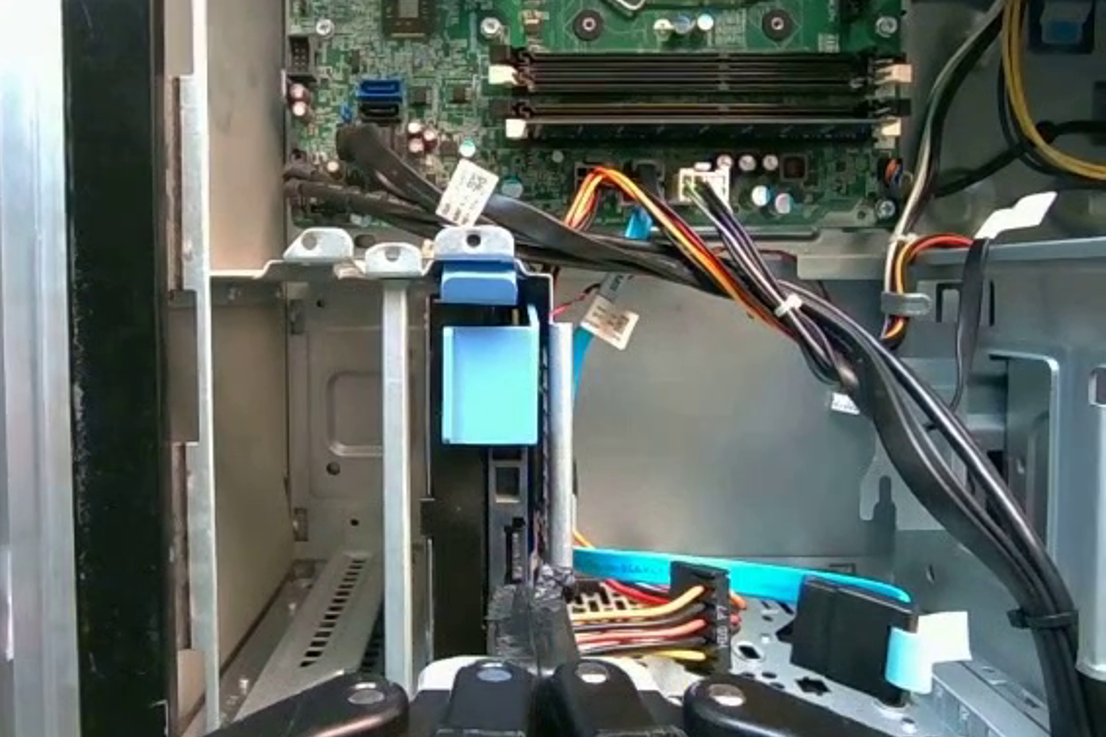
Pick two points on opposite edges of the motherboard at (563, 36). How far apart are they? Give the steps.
True span ≈ 24.2 cm
Edges: (290, 36), (901, 36)
Apparent span = 901 − 290 = 611 px
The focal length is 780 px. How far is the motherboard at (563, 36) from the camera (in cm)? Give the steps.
Depth = focal length × true span ÷ apparent span = 780 × 24.2 ÷ 611 = 30.9 cm
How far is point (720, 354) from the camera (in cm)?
33.0
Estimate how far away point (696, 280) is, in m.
0.260
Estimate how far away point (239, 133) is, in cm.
25.6
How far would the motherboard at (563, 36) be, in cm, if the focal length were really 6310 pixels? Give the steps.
Depth = focal length × true span ÷ apparent span = 6310 × 24.2 ÷ 611 = 249.9 cm
